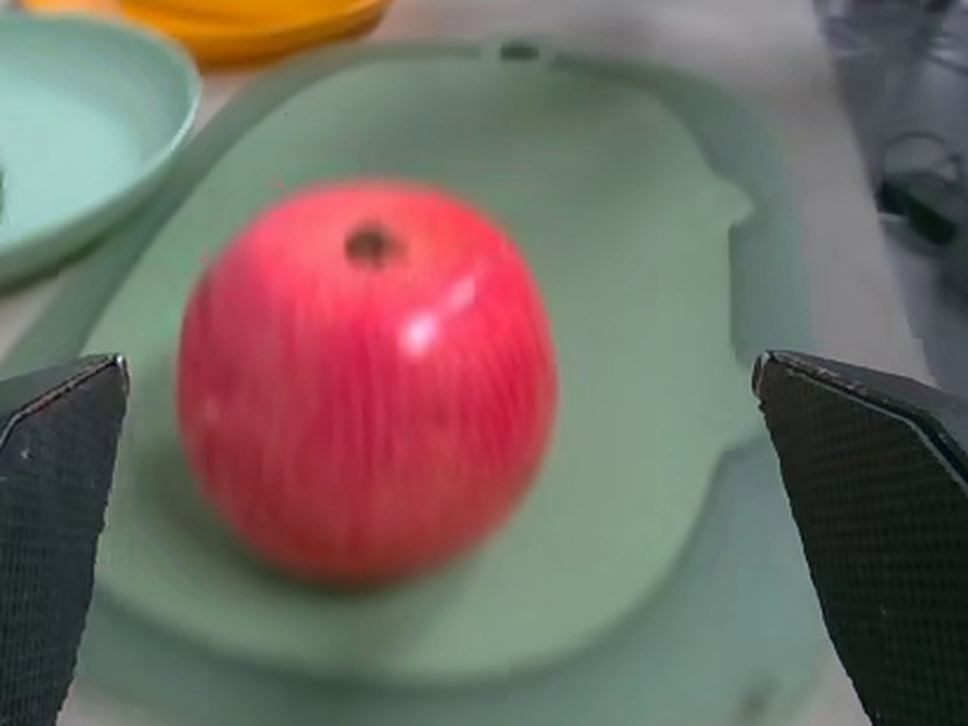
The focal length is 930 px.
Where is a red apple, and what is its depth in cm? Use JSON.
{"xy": [367, 372], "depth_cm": 15.7}
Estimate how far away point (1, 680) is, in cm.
6.9
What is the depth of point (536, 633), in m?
0.181
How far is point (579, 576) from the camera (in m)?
0.190
